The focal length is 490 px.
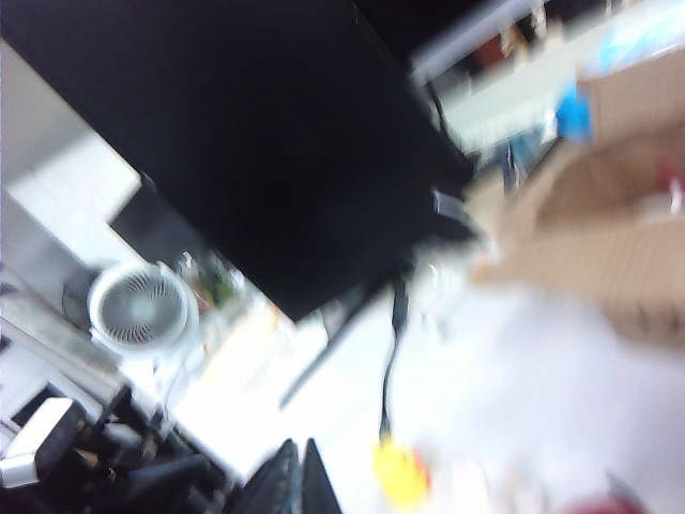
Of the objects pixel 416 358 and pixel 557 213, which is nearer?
pixel 557 213

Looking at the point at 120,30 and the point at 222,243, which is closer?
the point at 120,30

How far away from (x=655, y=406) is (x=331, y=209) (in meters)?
0.432

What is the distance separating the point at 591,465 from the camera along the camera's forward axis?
0.320 metres

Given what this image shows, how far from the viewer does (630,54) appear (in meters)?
0.359

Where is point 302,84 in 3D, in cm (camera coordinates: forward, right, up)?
(56.8, -5.4, 20.0)

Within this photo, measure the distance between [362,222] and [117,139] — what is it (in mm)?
344

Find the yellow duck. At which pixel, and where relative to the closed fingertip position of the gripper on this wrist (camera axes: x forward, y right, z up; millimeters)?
[401, 478], offset (285, 50, -136)

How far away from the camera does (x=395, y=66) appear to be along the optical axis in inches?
21.26

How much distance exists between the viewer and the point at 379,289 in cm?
78.6

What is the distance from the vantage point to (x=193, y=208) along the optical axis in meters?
0.692

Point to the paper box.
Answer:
[600, 215]

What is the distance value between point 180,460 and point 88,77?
1.589 ft

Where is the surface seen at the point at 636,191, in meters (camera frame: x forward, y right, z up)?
(0.382, 0.224, 0.050)

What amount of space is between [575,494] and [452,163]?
384 millimetres

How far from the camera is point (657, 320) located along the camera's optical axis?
324mm

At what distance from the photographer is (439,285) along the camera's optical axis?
0.660 metres

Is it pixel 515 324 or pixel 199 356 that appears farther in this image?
pixel 199 356

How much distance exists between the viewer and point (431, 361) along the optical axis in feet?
1.743

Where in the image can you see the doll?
(600,505)
